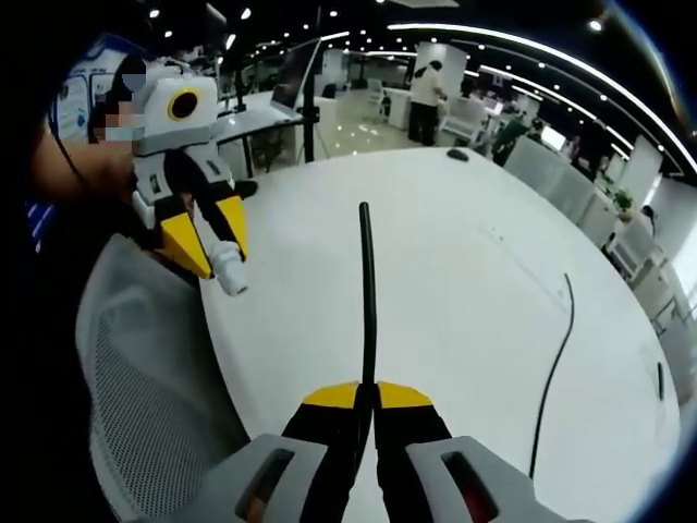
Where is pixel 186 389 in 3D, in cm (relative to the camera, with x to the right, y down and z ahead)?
(-21.6, 14.9, 20.0)

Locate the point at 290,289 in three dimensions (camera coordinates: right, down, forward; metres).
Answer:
(-0.101, 0.027, 0.330)

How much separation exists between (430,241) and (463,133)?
273.3cm

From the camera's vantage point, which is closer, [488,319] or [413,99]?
[488,319]

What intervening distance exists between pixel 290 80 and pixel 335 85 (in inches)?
204.23

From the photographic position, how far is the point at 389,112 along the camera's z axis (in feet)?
11.76

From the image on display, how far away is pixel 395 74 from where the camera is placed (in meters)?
3.94

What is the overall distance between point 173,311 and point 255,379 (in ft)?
0.55

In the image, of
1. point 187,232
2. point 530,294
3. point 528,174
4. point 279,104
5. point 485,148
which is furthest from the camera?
point 485,148

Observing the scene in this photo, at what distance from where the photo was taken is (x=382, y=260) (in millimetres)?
386

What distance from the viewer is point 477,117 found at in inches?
84.67

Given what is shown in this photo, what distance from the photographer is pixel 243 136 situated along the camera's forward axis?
45.7cm

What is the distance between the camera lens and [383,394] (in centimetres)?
8.7

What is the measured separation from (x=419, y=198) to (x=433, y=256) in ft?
0.66

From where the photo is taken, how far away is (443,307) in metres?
0.33

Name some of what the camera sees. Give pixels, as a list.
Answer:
- grey mesh chair (142, 404)

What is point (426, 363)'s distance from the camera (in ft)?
0.90
